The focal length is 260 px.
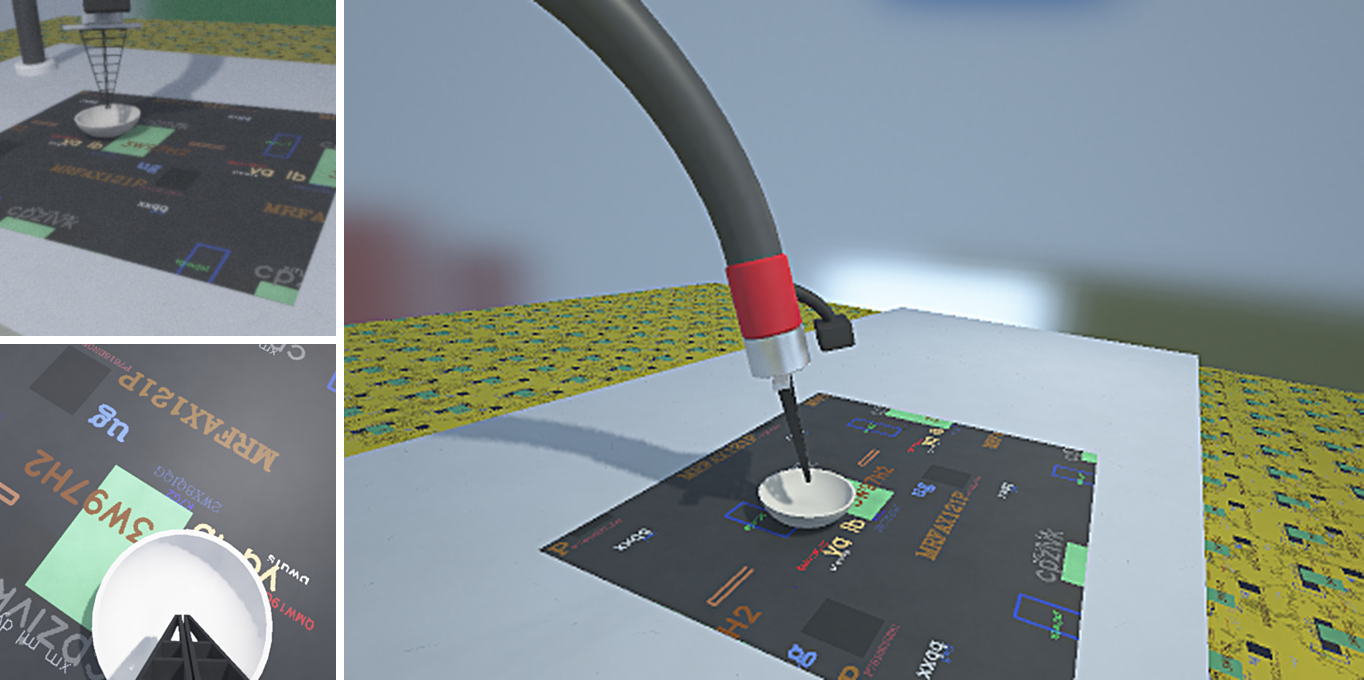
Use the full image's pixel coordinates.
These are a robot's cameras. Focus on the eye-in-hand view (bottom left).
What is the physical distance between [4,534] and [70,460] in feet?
0.221

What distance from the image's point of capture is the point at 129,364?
21.0 centimetres

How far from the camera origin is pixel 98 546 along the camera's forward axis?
173mm

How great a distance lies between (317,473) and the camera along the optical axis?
0.646 feet

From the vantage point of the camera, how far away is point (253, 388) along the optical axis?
212 millimetres

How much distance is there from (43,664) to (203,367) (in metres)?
0.246

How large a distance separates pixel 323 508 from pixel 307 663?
10.5 centimetres

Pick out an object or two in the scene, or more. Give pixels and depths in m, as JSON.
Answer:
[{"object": "bowl", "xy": [180, 587], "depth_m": 0.166}]

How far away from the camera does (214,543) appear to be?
0.152 m

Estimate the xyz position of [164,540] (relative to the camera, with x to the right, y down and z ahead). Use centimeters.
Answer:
(-0.2, 1.7, 15.5)

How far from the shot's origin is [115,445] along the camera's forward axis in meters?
0.192

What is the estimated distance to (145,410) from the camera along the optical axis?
201mm

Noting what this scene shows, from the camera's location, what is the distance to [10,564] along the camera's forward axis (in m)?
0.166

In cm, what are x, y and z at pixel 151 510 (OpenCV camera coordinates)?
(-1.2, -0.1, 18.1)
